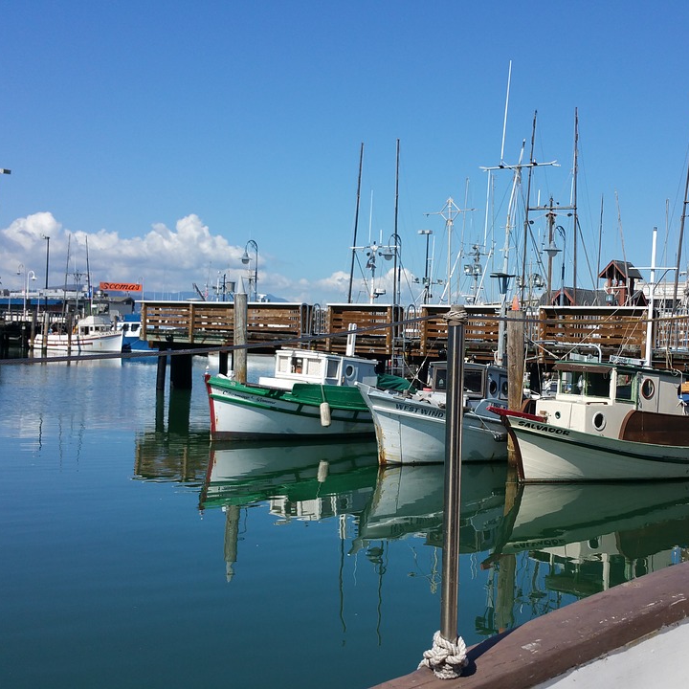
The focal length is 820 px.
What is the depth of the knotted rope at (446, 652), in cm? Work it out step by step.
Edge pixels: (458, 636), (438, 678)
Actual size ≈ 16.6 cm
Apparent size = √((458 - 438)² + (678 - 636)²) = 47 px
Distance from the camera = focal length × actual size / apparent size = 820 × 16.6 / 47 = 289.6 cm
